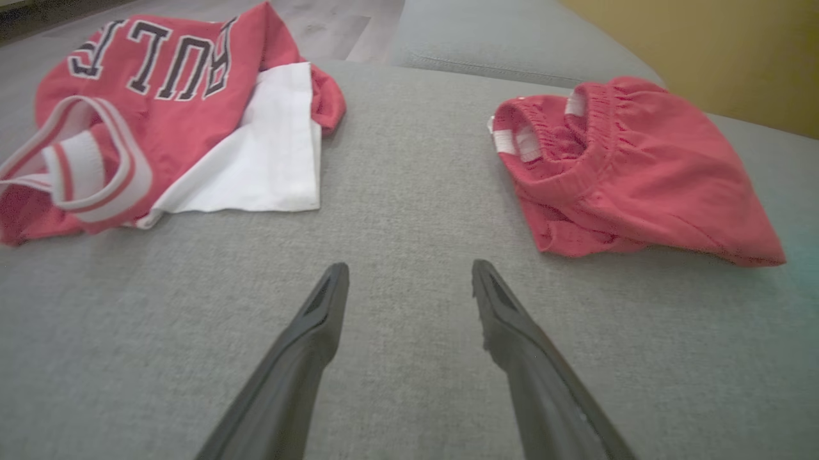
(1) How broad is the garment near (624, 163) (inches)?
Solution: 5.5 inches.
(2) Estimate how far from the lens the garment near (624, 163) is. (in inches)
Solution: 6.8 inches.
